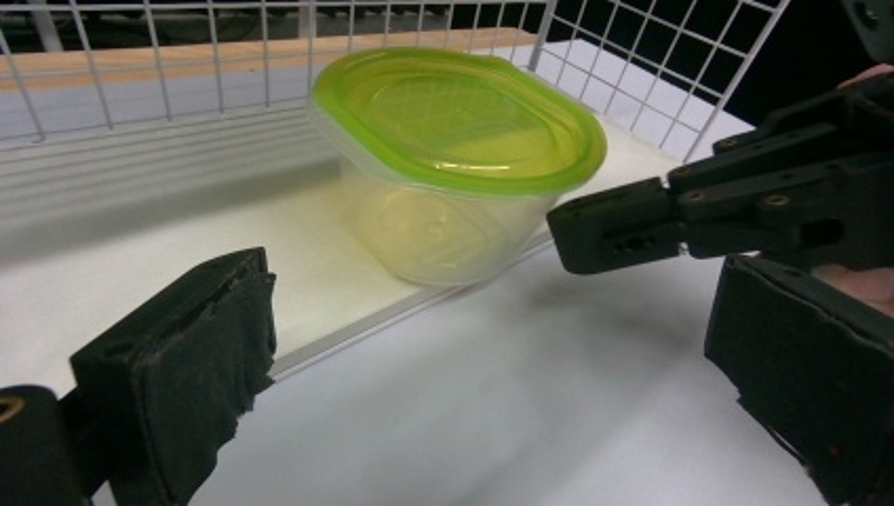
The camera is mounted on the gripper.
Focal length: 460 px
The estimated width of the slightly container is 10.0cm.
The camera's distance to the slightly container comes out to 17.5cm.
